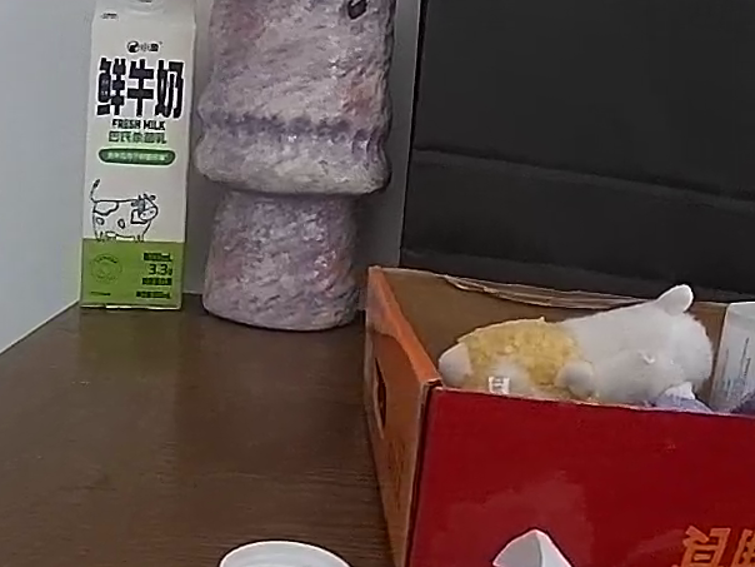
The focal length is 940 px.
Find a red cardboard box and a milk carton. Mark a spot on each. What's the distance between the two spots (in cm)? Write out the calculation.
Red cardboard box: at (665, 506), depth: about 26.4 cm
Milk carton: at (138, 94), depth: about 61.5 cm
Offset in the image plane: about 30.5 cm
Depth offset = 61.5 - 26.4 = 35.1 cm
Total distance = sqrt(offset in the image plane^2 + depth offset^2) = sqrt(30.5^2 + 35.1^2) = 46.5 cm
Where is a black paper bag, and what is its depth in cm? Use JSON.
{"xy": [610, 43], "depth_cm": 54.8}
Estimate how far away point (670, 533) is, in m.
0.267
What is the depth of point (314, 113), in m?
0.574
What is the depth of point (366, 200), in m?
0.640
